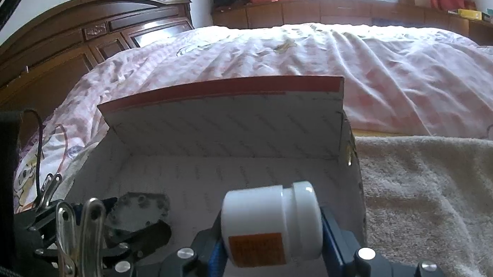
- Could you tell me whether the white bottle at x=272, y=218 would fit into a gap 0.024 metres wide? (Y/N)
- N
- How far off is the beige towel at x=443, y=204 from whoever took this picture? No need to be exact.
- about 14 centimetres
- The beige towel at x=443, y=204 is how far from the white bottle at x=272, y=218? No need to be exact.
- about 16 centimetres
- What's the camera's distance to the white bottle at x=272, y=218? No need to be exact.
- about 9 centimetres
